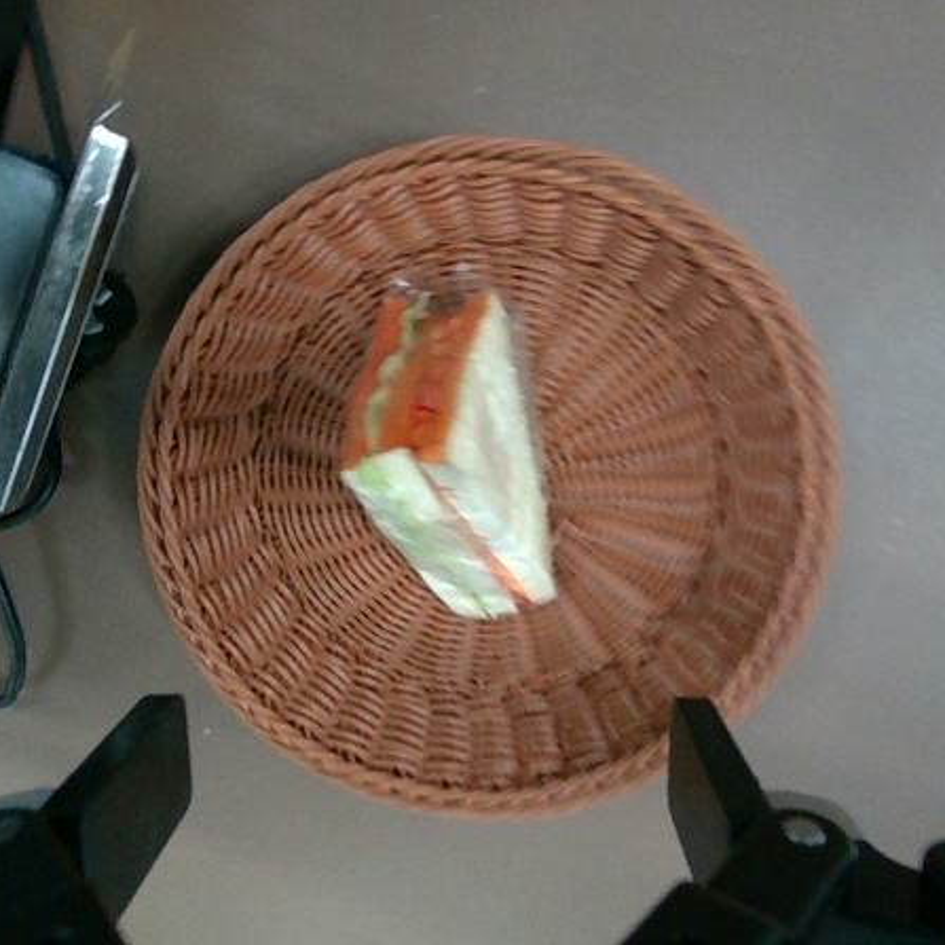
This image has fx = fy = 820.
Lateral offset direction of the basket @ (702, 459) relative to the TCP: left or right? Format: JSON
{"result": "right"}

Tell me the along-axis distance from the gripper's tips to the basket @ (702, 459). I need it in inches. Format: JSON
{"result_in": 8.6}

